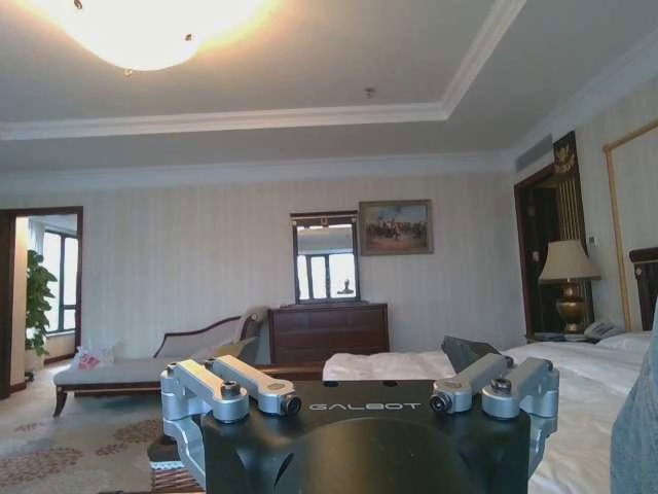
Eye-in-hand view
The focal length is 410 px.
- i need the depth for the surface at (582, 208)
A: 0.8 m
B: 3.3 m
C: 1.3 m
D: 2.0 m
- B
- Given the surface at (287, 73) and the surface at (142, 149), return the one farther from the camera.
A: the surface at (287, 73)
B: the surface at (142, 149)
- B
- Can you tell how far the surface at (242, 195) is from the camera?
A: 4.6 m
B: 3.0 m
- A
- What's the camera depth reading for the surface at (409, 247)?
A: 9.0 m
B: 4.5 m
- B
